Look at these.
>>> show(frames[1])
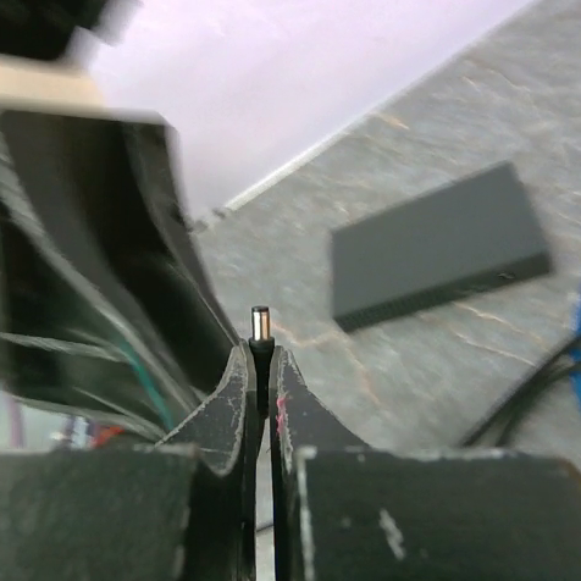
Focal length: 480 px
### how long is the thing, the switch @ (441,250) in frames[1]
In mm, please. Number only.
159

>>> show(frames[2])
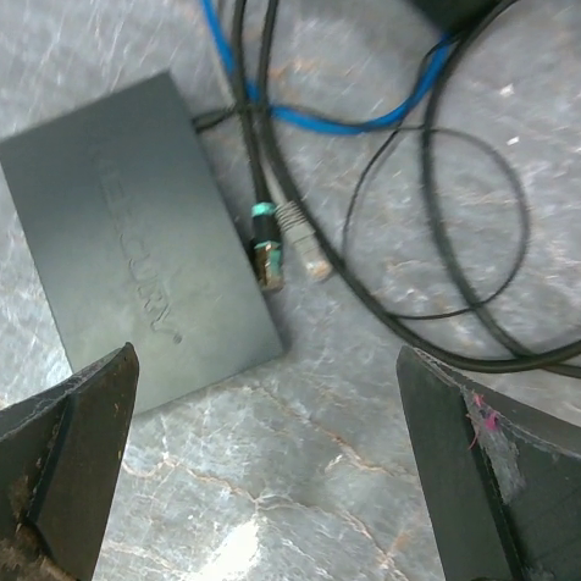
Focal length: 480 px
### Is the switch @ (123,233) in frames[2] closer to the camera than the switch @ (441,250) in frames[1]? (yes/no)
yes

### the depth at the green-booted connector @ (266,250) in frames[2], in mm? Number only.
248

